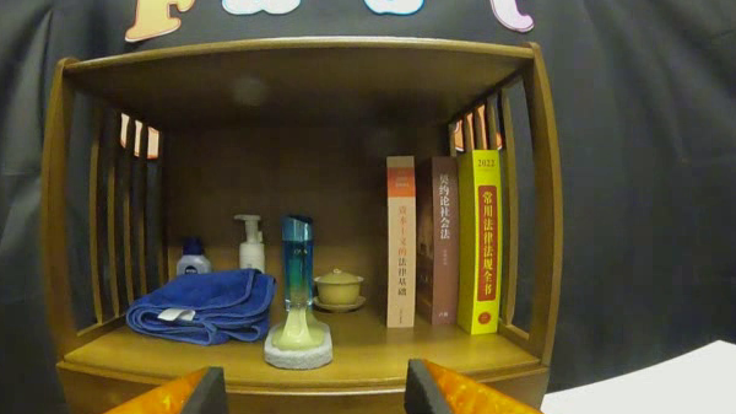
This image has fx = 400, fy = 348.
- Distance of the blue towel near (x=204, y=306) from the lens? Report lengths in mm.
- Close to 492 mm.
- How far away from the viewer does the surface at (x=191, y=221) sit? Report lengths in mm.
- Maybe 723 mm.
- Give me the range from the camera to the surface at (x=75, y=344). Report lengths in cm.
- Its depth is about 37.2 cm.
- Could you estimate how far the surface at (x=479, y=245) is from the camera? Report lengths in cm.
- Somewhere near 52.3 cm.
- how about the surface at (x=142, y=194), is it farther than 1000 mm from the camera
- nope
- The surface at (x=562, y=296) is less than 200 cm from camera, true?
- yep
